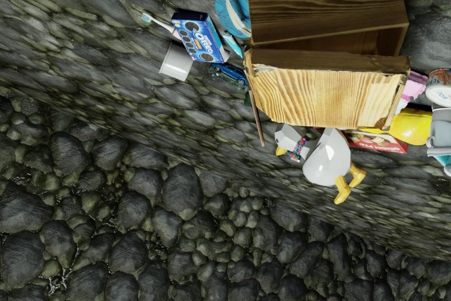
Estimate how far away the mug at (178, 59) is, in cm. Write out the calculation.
Endpoints: (182, 46), (170, 76)
Actual span ≈ 8.4 cm
Span in pixels = √((182 - 170)² + (76 - 46)²) = 32 px
Focal length ≈ 520 px
Depth = focal length × actual span / span in pixels = 520 × 8.4 / 32 = 136.5 cm
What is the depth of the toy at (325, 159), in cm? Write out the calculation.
Endpoints: (282, 124), (357, 185)
Actual span ≈ 25.6 cm
Span in pixels = √((357 - 282)² + (185 - 124)²) = 97 px
Depth = focal length × actual span / span in pixels = 520 × 25.6 / 97 = 137.2 cm
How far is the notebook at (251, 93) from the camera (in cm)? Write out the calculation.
Endpoints: (245, 51), (261, 145)
Actual span ≈ 22.5 cm
Span in pixels = √((261 - 245)² + (145 - 51)²) = 95 px
Depth = focal length × actual span / span in pixels = 520 × 22.5 / 95 = 123.2 cm
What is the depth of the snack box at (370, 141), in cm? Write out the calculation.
Endpoints: (345, 137), (407, 145)
Actual span ≈ 16.7 cm
Span in pixels = √((407 - 345)² + (145 - 137)²) = 63 px
Depth = focal length × actual span / span in pixels = 520 × 16.7 / 63 = 137.8 cm
